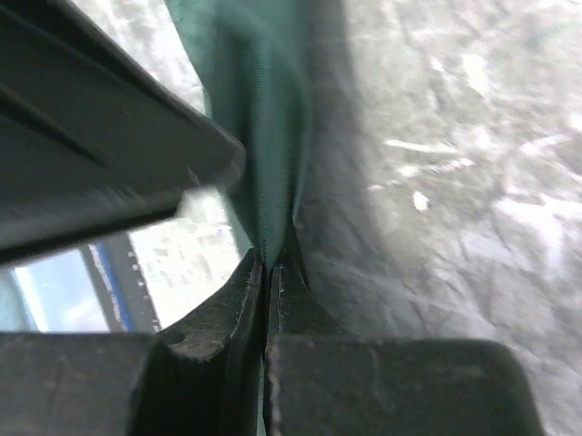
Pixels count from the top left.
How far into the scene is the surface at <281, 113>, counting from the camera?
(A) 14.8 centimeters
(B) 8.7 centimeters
(A)
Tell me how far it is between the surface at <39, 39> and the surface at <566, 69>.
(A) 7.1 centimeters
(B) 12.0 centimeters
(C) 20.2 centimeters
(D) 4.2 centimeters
(B)
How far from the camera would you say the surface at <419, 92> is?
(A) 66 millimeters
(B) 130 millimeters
(B)
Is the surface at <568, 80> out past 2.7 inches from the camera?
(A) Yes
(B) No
(A)
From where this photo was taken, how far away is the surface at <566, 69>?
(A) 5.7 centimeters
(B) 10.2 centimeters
(B)
